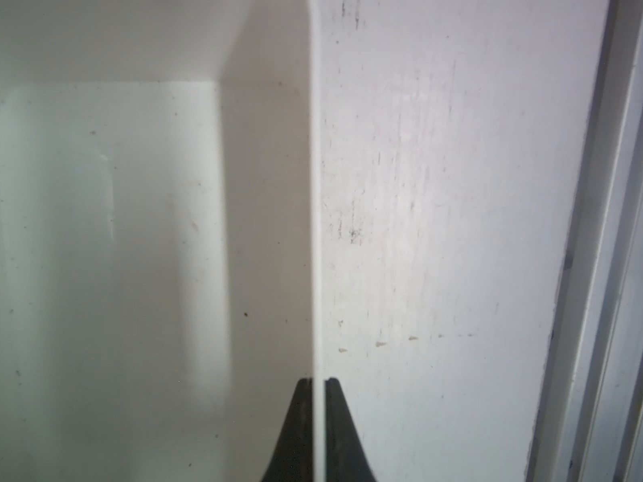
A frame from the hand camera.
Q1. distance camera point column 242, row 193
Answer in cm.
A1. approximately 11.0 cm

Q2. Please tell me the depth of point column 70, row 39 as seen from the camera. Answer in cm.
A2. approximately 9.6 cm

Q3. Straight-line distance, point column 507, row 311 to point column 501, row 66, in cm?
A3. approximately 10.7 cm

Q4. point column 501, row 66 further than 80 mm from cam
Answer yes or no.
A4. yes

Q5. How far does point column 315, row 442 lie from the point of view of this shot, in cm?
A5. approximately 7.3 cm

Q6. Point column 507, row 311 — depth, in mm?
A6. approximately 135 mm

